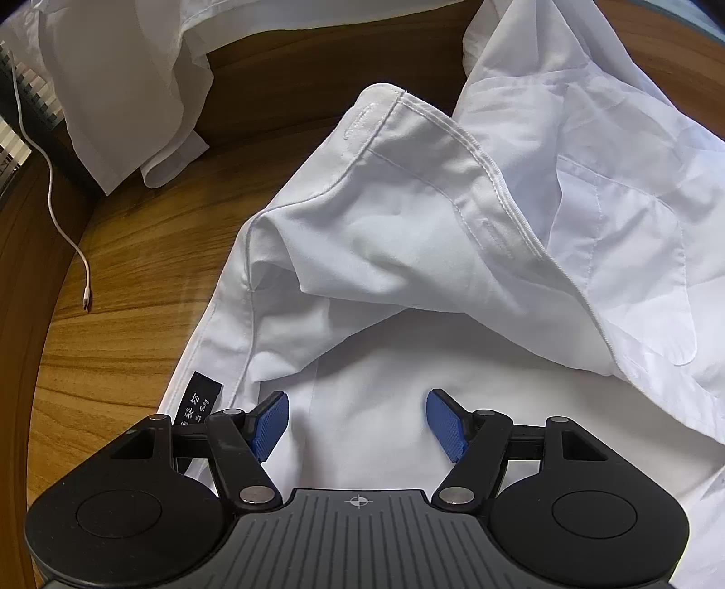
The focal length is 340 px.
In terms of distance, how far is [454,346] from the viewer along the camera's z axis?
6.44 inches

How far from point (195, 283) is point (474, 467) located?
225mm

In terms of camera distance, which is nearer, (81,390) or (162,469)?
(162,469)

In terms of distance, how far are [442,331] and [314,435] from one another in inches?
3.23

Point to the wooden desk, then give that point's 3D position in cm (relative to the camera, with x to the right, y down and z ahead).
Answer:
(113, 281), at (-23.3, -2.7, 25.5)

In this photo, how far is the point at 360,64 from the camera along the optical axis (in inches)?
9.02

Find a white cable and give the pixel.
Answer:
(60, 230)

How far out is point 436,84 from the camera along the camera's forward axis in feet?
0.797

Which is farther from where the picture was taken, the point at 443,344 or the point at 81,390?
the point at 81,390

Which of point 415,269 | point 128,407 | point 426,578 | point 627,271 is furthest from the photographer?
point 128,407

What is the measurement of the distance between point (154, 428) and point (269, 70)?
28.4cm

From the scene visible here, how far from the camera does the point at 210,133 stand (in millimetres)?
284

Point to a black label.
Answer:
(200, 403)

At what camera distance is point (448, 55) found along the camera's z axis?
21.5 centimetres

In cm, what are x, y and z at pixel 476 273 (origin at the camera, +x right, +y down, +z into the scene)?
(4.2, -1.3, 12.0)

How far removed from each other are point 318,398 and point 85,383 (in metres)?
0.225

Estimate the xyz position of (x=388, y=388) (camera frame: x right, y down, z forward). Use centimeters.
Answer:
(1.2, 3.8, 16.2)

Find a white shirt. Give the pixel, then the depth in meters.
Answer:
[408,253], 0.121 meters

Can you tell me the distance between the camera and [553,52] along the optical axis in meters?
0.138

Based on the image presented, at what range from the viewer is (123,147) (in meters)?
0.237

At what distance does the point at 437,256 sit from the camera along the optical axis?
12.0 cm
